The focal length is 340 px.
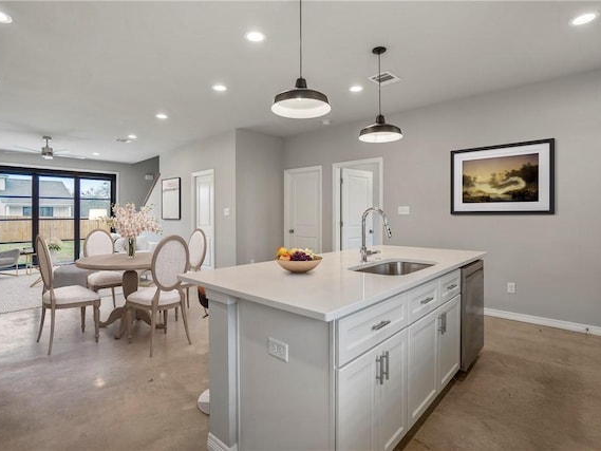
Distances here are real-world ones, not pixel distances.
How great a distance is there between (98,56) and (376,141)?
2.59 m

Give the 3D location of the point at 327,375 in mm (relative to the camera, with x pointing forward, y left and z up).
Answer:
(1259, -103, -559)

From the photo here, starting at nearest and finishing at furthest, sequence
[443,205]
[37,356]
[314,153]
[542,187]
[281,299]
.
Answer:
[281,299] < [37,356] < [542,187] < [443,205] < [314,153]

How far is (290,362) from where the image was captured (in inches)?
54.3

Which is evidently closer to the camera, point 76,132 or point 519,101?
point 519,101

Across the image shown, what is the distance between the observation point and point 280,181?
6289mm

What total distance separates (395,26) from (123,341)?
142 inches

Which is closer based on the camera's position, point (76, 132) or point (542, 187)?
point (542, 187)

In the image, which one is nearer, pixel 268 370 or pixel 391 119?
pixel 268 370

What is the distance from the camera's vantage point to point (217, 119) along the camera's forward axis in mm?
5113

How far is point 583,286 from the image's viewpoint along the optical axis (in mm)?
3372

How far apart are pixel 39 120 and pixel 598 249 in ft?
24.0

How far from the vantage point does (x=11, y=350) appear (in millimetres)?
3014

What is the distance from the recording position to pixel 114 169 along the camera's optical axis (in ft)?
30.3

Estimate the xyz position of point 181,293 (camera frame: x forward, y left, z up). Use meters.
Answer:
(3.29, 1.15, -0.65)

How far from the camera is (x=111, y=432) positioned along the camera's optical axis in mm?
1874

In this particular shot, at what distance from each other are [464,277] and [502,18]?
190 centimetres

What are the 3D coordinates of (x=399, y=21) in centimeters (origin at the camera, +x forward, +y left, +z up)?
(248, -73, 150)

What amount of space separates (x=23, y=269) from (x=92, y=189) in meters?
2.48

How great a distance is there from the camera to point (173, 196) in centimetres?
729

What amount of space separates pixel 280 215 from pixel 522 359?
14.4 ft

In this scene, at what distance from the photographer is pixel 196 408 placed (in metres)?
2.10

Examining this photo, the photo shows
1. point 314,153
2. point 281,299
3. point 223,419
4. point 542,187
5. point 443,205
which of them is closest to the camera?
point 281,299
